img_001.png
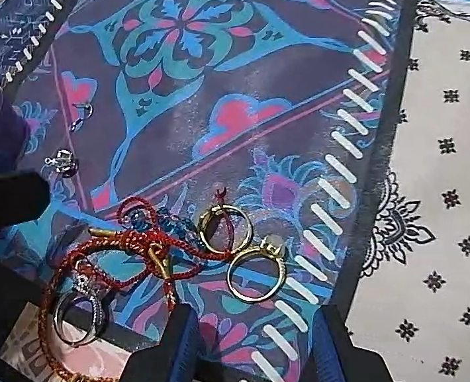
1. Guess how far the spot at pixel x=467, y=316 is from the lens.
11.4 centimeters
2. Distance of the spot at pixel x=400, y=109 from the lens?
15.1 centimeters
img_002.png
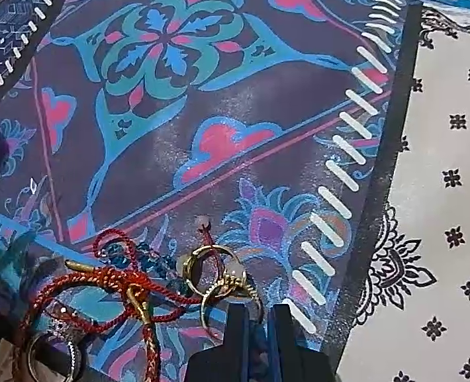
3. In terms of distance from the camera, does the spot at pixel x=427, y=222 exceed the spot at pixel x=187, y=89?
nope
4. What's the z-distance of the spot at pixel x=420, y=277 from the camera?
12.2 centimeters
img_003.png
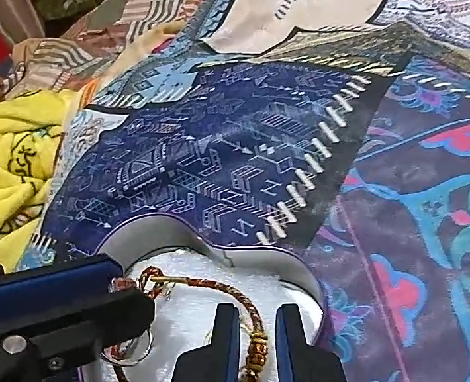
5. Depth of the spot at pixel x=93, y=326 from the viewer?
11.2 centimeters
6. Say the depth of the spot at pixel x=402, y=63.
25.0 centimeters
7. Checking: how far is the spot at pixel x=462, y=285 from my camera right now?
15.4 centimeters
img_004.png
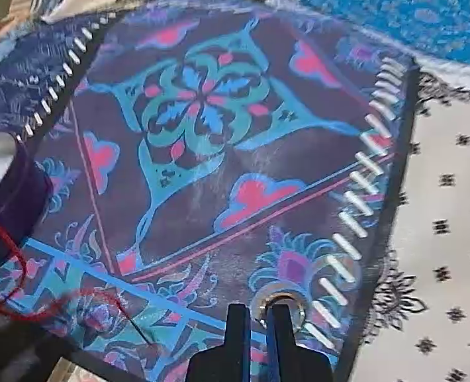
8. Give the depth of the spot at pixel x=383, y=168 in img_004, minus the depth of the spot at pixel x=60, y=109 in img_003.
-28.5 centimeters
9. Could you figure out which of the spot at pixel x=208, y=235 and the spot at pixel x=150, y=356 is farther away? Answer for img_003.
the spot at pixel x=208, y=235
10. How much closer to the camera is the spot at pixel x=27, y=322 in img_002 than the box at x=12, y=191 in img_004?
4.8 centimeters
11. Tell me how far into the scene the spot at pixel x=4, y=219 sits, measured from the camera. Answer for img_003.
39.8 centimeters
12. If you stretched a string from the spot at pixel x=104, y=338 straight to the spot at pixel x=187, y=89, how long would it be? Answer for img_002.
10.0 centimeters
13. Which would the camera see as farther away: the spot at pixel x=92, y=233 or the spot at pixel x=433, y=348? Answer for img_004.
the spot at pixel x=92, y=233
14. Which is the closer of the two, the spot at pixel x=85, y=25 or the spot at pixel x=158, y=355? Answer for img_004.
the spot at pixel x=158, y=355
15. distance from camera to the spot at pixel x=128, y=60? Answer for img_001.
19.3 centimeters
